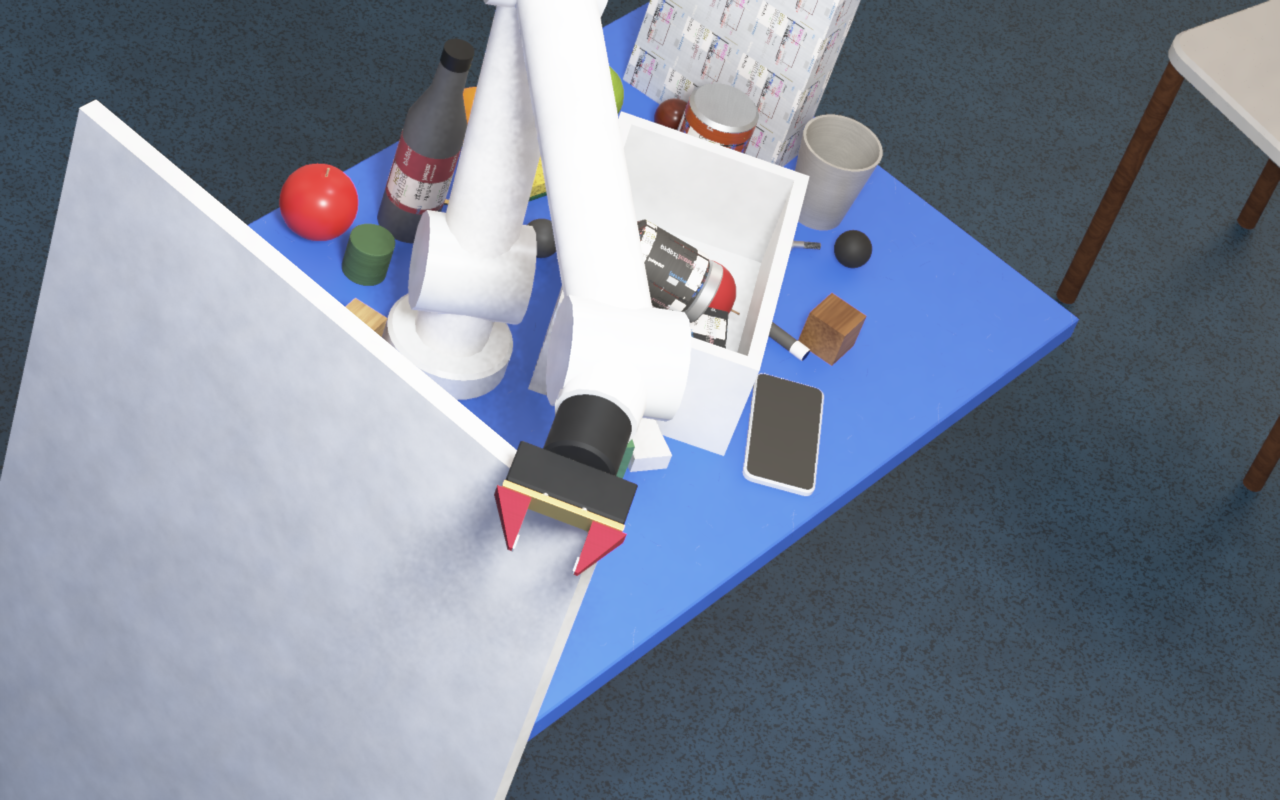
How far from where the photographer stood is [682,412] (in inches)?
136.75

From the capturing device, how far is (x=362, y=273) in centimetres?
351.8

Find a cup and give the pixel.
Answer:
(834,168)

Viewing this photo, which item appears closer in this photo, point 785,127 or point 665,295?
point 665,295

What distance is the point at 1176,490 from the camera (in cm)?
477.0

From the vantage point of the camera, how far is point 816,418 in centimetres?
356.0

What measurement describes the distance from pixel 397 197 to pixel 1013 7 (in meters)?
2.064

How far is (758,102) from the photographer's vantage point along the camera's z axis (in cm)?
376.4

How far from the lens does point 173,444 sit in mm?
3299

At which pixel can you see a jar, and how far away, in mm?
[677,272], 3460 mm

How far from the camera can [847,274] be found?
373.5 cm

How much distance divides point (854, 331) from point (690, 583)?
1.271 feet

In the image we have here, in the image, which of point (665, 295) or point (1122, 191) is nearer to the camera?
point (665, 295)

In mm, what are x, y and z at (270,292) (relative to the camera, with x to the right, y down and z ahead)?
(-318, -92, 3112)

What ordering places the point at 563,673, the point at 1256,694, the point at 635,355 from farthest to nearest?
the point at 1256,694
the point at 563,673
the point at 635,355

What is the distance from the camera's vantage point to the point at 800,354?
3.616m

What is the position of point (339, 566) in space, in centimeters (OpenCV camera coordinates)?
(-26.7, 14.8, 321.7)

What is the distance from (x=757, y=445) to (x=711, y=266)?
0.592ft

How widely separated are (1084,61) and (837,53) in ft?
5.566
